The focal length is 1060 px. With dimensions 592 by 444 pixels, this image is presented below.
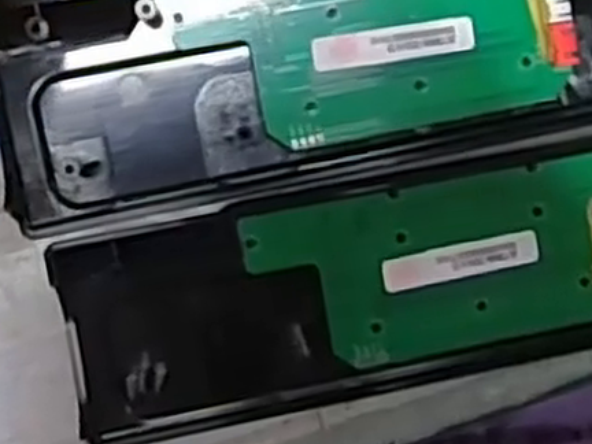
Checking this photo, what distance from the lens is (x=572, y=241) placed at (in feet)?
1.079

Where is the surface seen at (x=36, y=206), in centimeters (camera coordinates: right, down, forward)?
(-7.6, -0.5, 31.5)

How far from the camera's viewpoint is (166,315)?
32.8 centimetres

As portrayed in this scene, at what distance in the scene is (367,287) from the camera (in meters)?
0.322

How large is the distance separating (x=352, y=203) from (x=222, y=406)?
0.075m

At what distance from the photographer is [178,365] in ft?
1.081

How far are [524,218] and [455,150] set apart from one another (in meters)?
0.031

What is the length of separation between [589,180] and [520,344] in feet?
0.190

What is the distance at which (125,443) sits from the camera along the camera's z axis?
32.7 cm

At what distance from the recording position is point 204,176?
325mm

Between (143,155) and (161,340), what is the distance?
0.186 feet

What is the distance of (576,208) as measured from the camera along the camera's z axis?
32.7cm

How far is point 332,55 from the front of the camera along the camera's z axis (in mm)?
314

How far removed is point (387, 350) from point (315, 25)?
0.332 feet

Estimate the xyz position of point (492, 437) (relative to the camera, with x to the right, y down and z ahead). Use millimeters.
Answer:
(79, 87, 428)

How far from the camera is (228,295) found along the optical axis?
332 mm

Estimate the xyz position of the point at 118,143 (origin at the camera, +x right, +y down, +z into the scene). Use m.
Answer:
(-0.053, -0.024, 0.320)

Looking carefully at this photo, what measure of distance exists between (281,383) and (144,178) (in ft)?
0.251
